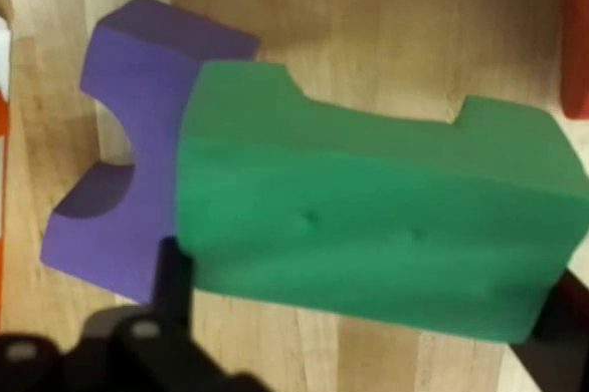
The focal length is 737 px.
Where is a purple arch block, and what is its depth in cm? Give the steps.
Pixel: (140, 128)
Edge pixels: (77, 277), (186, 12)
Size in the image = sqrt((186 - 77)**2 + (277 - 12)**2) = 287 px
Physical size ~ 8.0 cm
Depth = focal length * physical size / size in the image = 737 * 8.0 / 287 = 20.5 cm
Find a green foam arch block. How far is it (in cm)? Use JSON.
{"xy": [381, 218], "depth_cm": 13.5}
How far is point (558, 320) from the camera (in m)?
0.139
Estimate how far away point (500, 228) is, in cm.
13.2
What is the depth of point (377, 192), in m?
0.133
